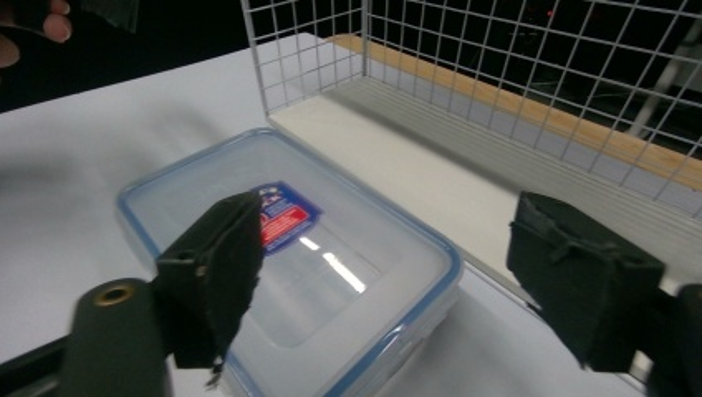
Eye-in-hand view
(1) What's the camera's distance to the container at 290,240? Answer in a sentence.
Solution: The range from the camera to the container at 290,240 is 19.4cm.
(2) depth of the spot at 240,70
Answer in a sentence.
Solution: From the look of it, the spot at 240,70 is 52.9cm from the camera.
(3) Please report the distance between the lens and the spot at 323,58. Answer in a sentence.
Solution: In camera coordinates, the spot at 323,58 has a depth of 55.1cm.
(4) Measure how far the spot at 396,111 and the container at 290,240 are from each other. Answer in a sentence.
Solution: In the real scene, the spot at 396,111 and the container at 290,240 are separated by 25.8cm, point to point.
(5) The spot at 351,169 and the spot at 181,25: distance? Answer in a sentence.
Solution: A straight line from the spot at 351,169 to the spot at 181,25 would be 45.8cm long.
